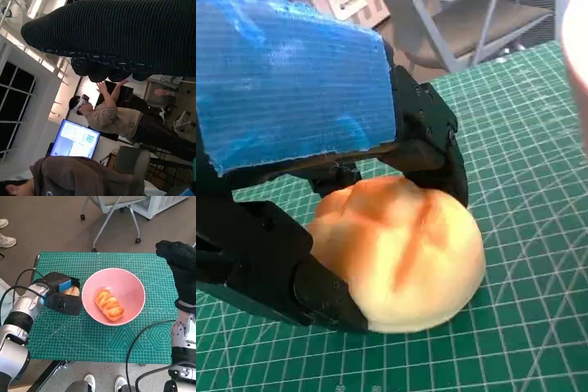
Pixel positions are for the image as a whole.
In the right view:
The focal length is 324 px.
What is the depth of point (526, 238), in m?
0.153
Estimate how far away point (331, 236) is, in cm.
11.5
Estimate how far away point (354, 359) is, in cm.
13.8
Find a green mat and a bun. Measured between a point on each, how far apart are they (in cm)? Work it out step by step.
Green mat: at (541, 328), depth ≈ 12.3 cm
Bun: at (397, 251), depth ≈ 11.7 cm
Offset in the image plane ≈ 6.3 cm
Depth offset = 12.3 − 11.7 = 0.6 cm
Straight-line distance = √(offset in the image plane² + depth offset²) = √(6.3² + 0.6²) = 6.3 cm
